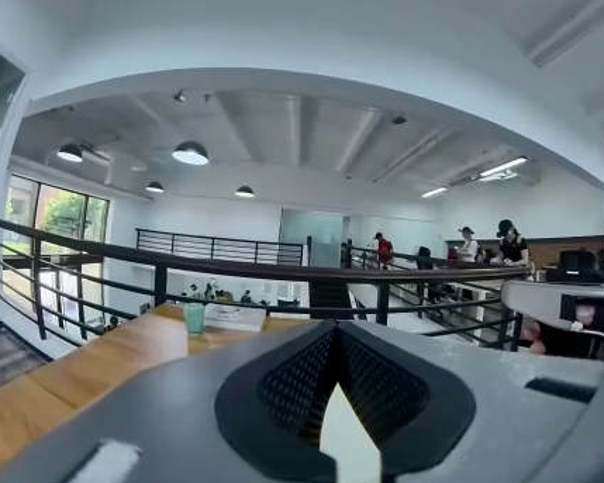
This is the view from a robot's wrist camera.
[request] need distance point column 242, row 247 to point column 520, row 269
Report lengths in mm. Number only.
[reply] 7556
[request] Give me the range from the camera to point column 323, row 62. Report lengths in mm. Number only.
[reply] 1140
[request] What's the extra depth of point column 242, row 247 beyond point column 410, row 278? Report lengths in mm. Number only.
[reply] 6480
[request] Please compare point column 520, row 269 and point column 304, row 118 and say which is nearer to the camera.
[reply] point column 520, row 269
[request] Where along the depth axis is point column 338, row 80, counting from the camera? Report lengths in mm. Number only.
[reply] 1167
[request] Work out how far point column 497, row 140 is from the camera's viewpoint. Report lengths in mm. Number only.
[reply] 1350
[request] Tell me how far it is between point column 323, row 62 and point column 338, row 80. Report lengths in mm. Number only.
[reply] 174
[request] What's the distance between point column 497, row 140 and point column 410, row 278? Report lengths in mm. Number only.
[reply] 1673
